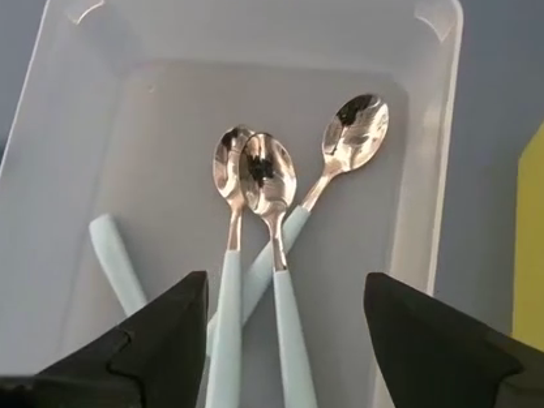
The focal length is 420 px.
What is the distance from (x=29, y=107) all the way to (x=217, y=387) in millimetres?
161

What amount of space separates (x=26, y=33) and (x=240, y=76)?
157 mm

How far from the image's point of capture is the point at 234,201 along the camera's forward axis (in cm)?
23.1

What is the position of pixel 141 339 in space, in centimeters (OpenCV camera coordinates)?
(-2.1, 2.2, 6.7)

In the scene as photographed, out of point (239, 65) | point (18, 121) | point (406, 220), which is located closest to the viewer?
point (18, 121)

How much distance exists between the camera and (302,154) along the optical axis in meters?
0.234

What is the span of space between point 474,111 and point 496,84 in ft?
0.062

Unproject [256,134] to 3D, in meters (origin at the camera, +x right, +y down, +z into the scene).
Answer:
(-0.009, -0.038, 0.235)

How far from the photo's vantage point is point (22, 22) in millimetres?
282

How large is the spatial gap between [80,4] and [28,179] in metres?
0.092

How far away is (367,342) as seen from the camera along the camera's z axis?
0.687ft

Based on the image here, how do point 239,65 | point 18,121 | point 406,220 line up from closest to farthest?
point 18,121, point 406,220, point 239,65

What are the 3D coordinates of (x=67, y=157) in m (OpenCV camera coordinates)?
(-0.115, -0.026, 0.231)

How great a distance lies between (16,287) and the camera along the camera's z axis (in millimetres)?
204

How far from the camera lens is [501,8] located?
237mm

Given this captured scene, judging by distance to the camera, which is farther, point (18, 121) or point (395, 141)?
point (395, 141)

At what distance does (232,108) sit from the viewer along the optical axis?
245mm

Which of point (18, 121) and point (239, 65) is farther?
point (239, 65)

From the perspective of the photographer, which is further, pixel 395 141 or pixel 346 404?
pixel 395 141

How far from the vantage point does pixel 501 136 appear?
22.3cm

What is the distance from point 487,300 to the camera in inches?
8.15

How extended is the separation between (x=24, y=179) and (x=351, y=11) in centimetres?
17.4

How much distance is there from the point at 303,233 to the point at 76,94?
14.5cm
